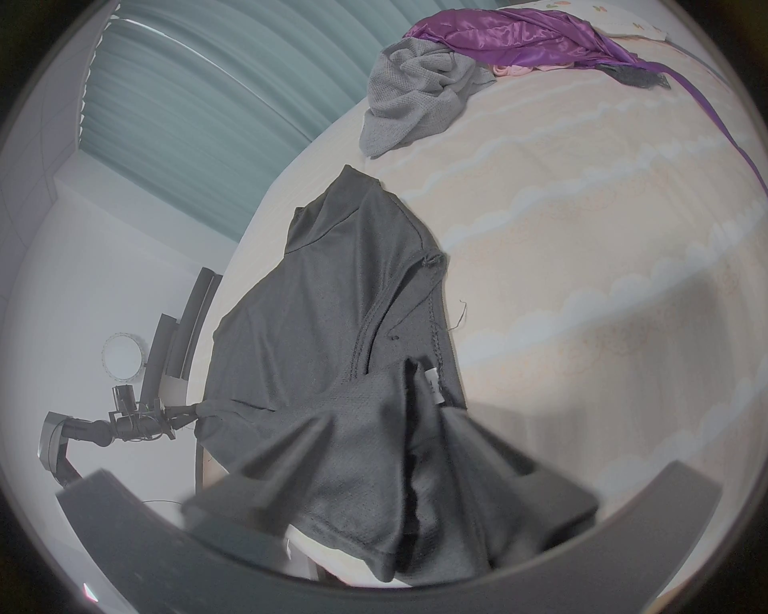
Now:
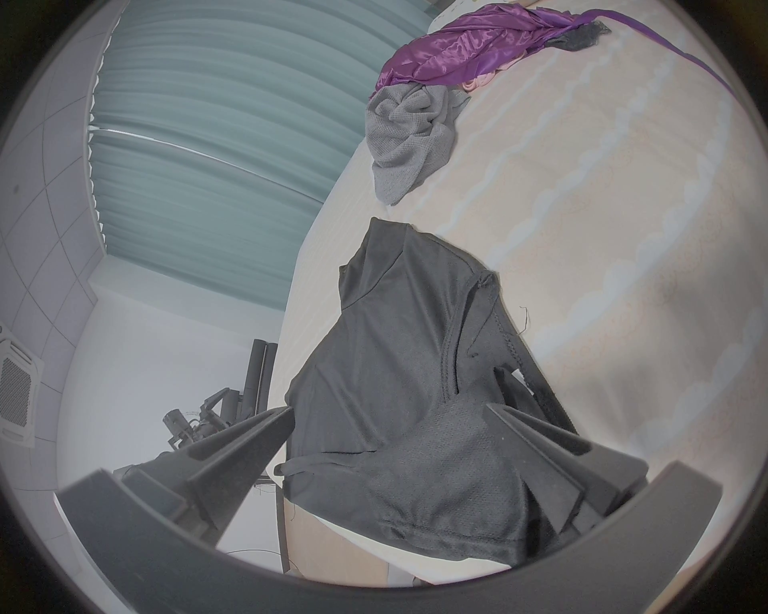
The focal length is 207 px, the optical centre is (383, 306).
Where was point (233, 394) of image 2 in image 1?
[169, 321]
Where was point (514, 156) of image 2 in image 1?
[514, 145]
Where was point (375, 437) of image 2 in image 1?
[280, 397]
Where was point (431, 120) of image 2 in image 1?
[444, 85]
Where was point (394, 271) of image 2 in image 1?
[345, 225]
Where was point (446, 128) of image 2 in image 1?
[456, 98]
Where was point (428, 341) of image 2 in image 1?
[352, 309]
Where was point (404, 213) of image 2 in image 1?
[379, 168]
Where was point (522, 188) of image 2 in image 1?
[509, 178]
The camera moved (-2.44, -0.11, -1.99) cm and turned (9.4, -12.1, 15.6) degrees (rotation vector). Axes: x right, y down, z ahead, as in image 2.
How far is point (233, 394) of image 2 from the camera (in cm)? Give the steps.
Same point in image 1: (169, 321)
Lens distortion: too large to triangulate
Estimated depth ≈ 175.4 cm
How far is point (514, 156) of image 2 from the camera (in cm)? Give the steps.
Same point in image 1: (514, 145)
Lens distortion: too large to triangulate
Estimated depth ≈ 14.9 cm
